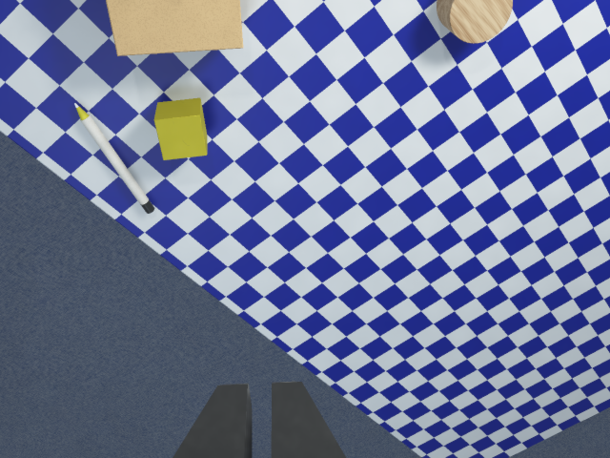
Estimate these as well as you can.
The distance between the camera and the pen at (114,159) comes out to 453 mm.
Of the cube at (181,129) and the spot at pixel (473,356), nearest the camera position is the cube at (181,129).
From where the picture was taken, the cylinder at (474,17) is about 404 mm away.
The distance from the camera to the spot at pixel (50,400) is 1954 mm.
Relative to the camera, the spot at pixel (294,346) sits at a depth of 621 mm.
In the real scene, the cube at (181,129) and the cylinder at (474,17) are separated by 227 mm, point to point.
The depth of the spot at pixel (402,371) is 670 mm.
